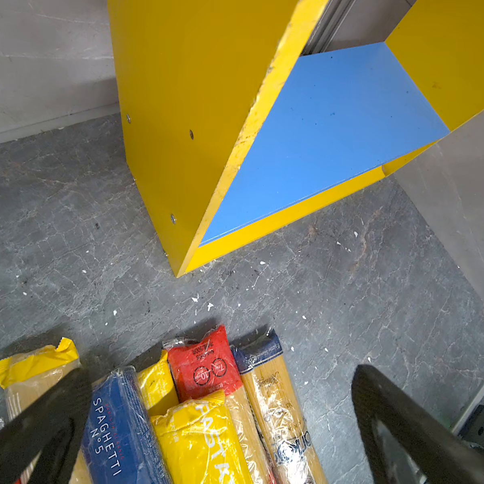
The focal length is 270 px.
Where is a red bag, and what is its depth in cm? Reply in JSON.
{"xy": [203, 365], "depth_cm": 34.8}
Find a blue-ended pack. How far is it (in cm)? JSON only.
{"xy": [119, 446], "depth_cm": 27.6}
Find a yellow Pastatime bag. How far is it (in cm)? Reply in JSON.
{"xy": [195, 429], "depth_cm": 30.4}
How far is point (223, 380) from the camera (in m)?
0.35
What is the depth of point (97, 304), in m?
0.37
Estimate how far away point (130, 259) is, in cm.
40.0
